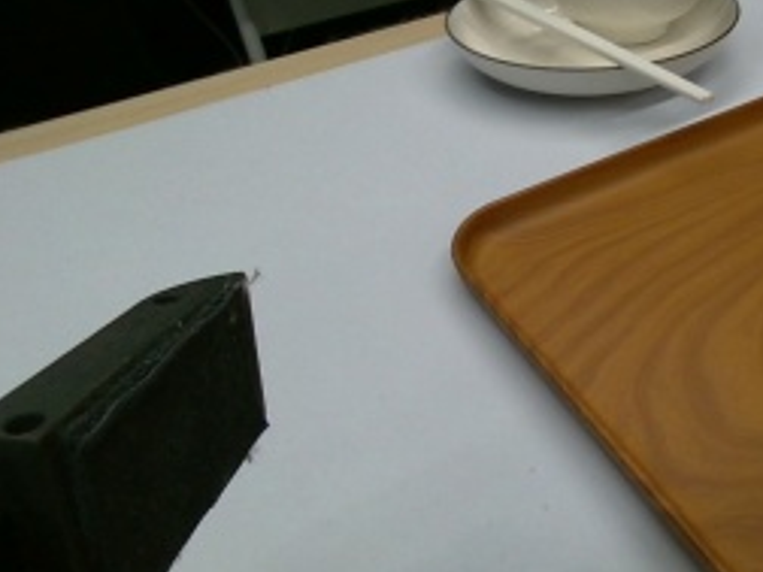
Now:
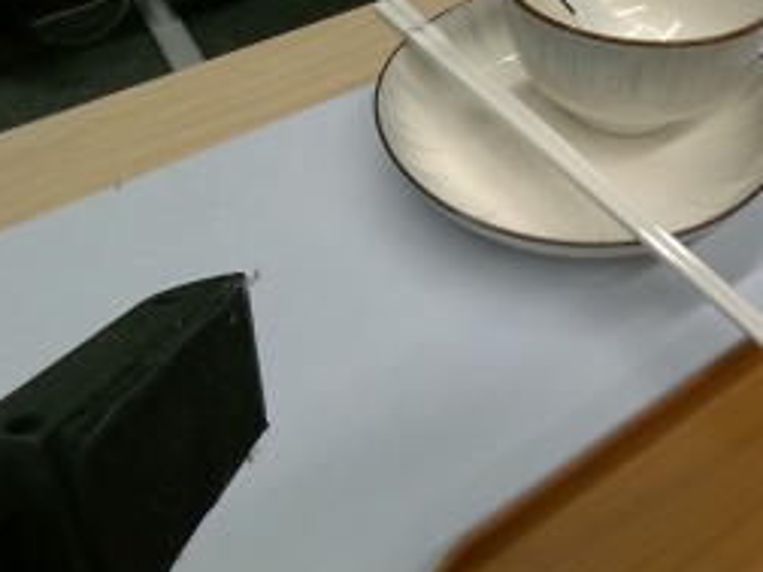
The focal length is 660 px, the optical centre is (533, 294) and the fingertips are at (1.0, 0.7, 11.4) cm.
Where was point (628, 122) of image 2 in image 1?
[629, 26]
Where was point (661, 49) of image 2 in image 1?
out of view
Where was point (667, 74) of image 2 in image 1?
out of view
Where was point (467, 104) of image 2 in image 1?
[512, 36]
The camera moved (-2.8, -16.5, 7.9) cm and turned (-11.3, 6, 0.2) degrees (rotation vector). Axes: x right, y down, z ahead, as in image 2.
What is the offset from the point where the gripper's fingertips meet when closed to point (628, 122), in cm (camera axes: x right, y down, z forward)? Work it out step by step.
Match in image 1: (629, 26)
Lens distortion: small
Without the rotation = (629, 26) rotated by (11.3, -6, -0.2) degrees = (564, -138)
Disparity in y = -138 - 122 = -260 px
Pixels from centre = -138 - 294 = -432 px
Depth = (focal length * move down - pixels from centre * move ahead) / disparity = (660 * (-16.5) - (-432) * 7.9) / (-260) = (-10890 - (-3412.8)) / (-260) = -7477.2 / (-260) = 28.8 cm
Right of the camera = (x - centre x) * depth / focal length = (628 - 533) * 28.8 / 660 = 4.1 cm
Down from the camera = (y - centre y) * depth / focal length = (122 - 294) * 28.8 / 660 = -7.5 cm
From the fingertips = (right, down, depth) - fingertips = (4.1, -7.5, 28.8) - (1.0, 0.7, 11.4) = (3.1, -8.2, 17.4) cm
Between the fingers? no
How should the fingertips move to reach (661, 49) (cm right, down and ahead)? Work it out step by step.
Match in image 1: out of view, so can't triangulate
Depth by eye ≈ 23.9 cm
Right of the camera = (x - centre x) * depth / focal length = (661 - 533) * 23.9 / 660 = 4.6 cm
Down from the camera = (y - centre y) * depth / focal length = (49 - 294) * 23.9 / 660 = -8.9 cm
From the fingertips = (right, down, depth) - fingertips = (4.6, -8.9, 23.9) - (1.0, 0.7, 11.4) = (3.6, -9.6, 12.5) cm
Between the fingers? no
